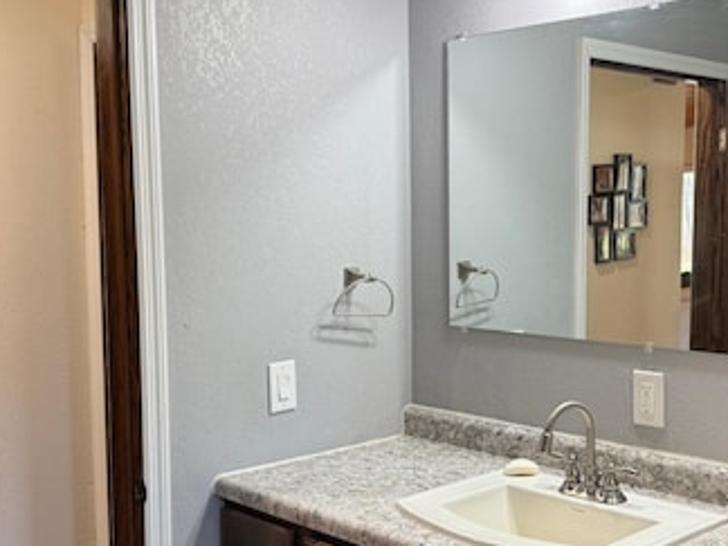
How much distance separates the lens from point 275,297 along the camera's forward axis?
2443 millimetres

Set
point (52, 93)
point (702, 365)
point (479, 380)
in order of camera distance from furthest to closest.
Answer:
point (52, 93) > point (479, 380) > point (702, 365)

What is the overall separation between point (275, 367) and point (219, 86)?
66cm

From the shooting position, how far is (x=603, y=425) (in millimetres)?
2240

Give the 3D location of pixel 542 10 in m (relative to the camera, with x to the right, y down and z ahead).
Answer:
(0.41, -0.61, 2.33)

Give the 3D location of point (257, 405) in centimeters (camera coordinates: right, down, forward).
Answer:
(-25, 31, 242)

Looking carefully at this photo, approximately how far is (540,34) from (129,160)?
0.96 metres

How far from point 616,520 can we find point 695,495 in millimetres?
187

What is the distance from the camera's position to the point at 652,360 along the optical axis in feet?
7.00

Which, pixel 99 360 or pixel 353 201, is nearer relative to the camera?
pixel 353 201

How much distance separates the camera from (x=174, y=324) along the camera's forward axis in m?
2.28

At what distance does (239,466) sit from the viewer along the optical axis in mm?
2389

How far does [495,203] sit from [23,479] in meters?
1.64

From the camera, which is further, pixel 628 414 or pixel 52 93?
pixel 52 93

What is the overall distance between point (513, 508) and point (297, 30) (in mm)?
1219

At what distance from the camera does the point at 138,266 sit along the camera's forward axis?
2218 mm

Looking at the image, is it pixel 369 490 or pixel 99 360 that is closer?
pixel 369 490

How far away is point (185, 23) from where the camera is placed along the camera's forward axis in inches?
89.1

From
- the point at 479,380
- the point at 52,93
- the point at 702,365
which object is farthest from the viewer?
the point at 52,93

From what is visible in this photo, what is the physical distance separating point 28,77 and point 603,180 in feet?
5.82

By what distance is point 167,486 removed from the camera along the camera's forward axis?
2280 millimetres

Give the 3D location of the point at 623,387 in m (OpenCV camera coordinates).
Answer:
(0.57, 0.25, 2.20)

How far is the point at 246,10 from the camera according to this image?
235 centimetres
